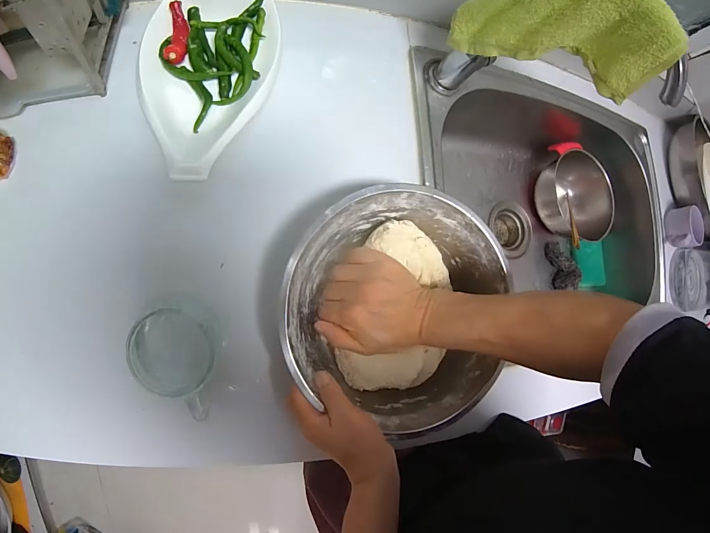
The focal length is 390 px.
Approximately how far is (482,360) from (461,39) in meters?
0.38

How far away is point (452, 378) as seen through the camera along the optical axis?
0.43 meters

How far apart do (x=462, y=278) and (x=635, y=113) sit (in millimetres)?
716

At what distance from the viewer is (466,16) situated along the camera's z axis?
0.37 meters

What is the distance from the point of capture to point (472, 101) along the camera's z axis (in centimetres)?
71.6

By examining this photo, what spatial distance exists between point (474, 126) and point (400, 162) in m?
0.35

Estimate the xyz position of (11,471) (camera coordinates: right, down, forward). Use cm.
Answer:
(-107.3, 62.6, 74.2)

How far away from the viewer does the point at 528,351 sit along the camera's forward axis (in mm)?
304

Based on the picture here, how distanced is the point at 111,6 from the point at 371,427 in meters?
0.54

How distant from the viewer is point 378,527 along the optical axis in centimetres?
29.8

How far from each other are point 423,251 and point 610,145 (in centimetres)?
66.3

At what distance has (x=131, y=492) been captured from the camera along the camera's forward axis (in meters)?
1.04

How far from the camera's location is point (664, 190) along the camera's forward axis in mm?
702

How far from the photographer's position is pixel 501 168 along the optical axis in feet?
2.53

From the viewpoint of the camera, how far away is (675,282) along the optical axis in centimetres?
69.8

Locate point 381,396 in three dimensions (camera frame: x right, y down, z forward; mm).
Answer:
(29, 143, 417)

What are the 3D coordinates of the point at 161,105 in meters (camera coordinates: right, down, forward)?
(-0.217, -0.187, 0.383)

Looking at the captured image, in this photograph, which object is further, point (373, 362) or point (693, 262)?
point (693, 262)

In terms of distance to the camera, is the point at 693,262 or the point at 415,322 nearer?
the point at 415,322

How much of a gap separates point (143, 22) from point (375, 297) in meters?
0.46
